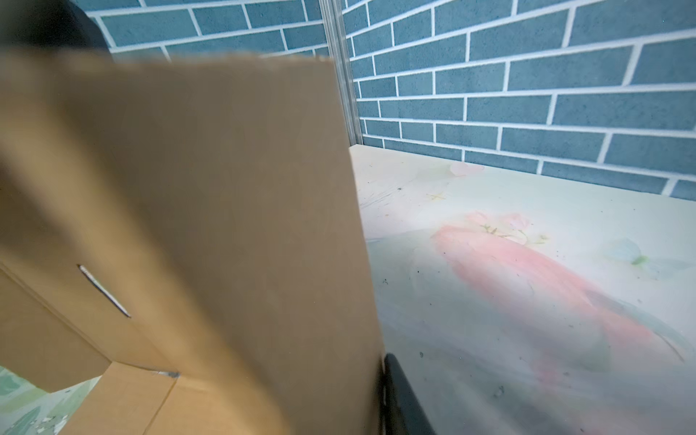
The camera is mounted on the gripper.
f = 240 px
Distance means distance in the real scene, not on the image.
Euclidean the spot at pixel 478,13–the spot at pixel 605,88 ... 18.5 cm
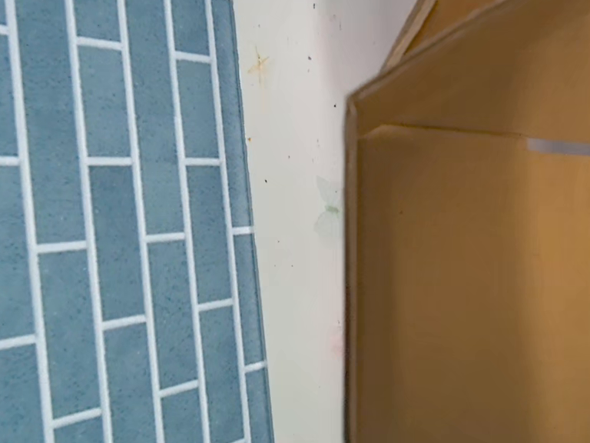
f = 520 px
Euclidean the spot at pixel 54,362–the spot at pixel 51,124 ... 17.3 cm
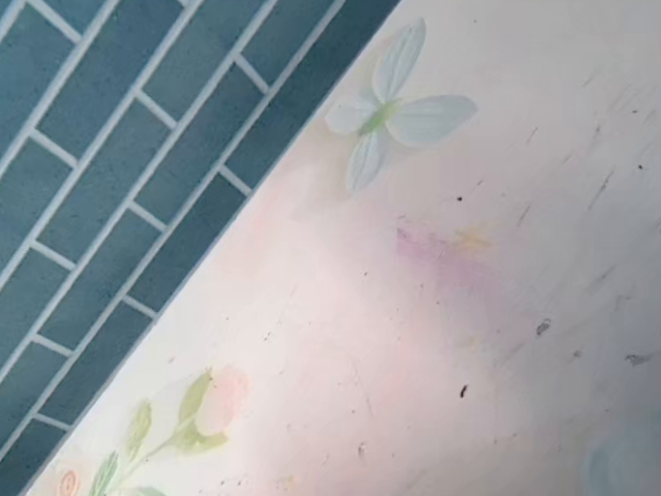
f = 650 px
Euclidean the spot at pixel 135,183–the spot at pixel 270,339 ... 17.5 cm
